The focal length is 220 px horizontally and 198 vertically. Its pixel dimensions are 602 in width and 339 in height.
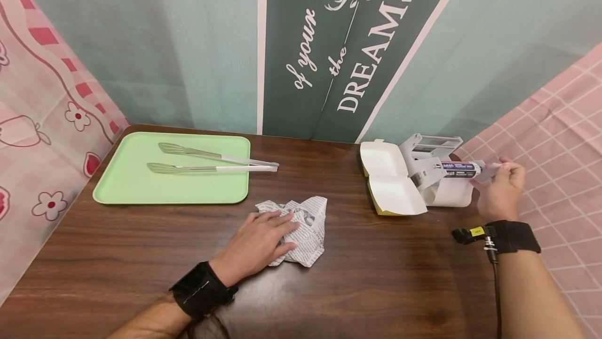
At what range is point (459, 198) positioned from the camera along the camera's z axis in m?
0.532

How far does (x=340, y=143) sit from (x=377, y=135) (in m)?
0.114

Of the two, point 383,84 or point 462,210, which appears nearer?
point 383,84

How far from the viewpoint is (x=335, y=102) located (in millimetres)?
554

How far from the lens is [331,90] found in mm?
512

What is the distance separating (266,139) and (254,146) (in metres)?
0.040

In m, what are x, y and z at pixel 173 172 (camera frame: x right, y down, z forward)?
(-0.280, 0.006, 0.492)

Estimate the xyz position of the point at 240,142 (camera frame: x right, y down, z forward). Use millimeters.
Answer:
(-149, -79, 579)

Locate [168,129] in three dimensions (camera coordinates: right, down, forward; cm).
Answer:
(-36.0, -12.5, 60.9)

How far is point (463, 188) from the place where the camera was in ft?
1.732

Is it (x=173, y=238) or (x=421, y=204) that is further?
(x=421, y=204)

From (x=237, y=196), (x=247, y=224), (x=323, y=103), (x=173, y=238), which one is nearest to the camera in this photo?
(x=247, y=224)

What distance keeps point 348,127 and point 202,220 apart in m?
0.461

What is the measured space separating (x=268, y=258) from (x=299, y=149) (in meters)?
0.369

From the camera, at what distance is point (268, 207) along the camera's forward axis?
0.456 meters

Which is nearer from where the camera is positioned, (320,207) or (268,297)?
(268,297)

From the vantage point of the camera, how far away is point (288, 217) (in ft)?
1.459

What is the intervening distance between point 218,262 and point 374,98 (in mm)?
513

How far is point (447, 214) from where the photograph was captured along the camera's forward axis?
1.865 ft

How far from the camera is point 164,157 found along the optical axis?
1.673 ft

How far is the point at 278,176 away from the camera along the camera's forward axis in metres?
0.564

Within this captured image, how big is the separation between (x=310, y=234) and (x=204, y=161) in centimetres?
31.0

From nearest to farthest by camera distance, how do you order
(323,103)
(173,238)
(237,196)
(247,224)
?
1. (247,224)
2. (173,238)
3. (237,196)
4. (323,103)
